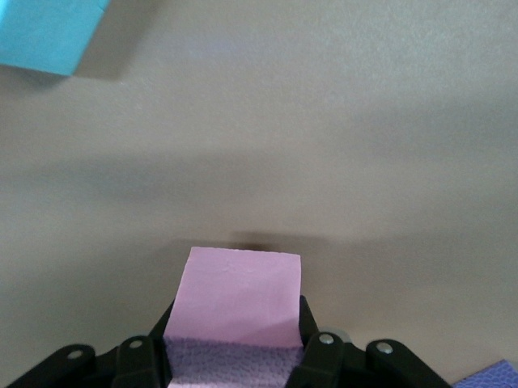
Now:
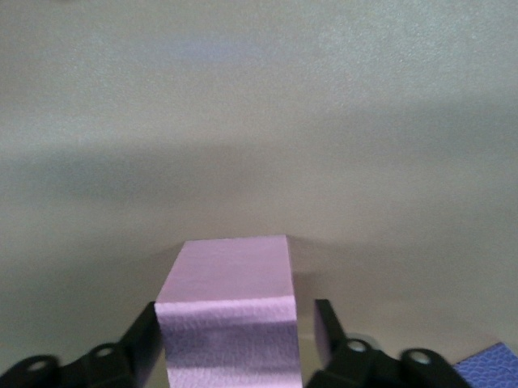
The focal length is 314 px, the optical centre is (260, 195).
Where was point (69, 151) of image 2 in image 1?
[114, 198]
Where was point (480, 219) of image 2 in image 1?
[476, 248]
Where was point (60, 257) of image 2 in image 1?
[106, 287]
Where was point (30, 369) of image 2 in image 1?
on the gripper
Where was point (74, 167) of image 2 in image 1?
[118, 212]
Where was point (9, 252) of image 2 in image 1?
[64, 283]
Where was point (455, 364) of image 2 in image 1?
[461, 380]
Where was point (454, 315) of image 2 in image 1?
[457, 335]
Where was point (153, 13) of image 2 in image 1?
[183, 84]
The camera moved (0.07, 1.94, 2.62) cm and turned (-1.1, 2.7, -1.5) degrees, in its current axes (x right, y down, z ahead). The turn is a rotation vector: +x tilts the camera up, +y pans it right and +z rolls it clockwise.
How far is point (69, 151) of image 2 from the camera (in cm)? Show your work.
In image 1: (114, 198)
Lens distortion: small
With the camera's turn undone = (114, 198) rotated by (1.1, -2.7, 1.5) degrees = (96, 188)
Shift in y = 188 - 151 = 37 px
Pixels from centre = 188 - 195 = -7 px
Depth = (focal length * move down - pixels from centre * move ahead) / shift = (314 * 1.94 - (-7) * 2.62) / 37 = (609.16 - (-18.34)) / 37 = 627.5 / 37 = 17.0 cm
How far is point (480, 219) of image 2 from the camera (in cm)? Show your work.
In image 1: (476, 248)
Lens distortion: small
With the camera's turn undone = (476, 248) rotated by (1.1, -2.7, 1.5) degrees = (453, 246)
Shift in x = 453 - 480 = -27 px
Pixels from centre = 453 - 260 = 193 px
Depth = (focal length * move right - pixels from centre * move ahead) / shift = (314 * 0.07 - 193 * 2.62) / (-27) = (21.98 - 505.66) / (-27) = -483.68 / (-27) = 17.9 cm
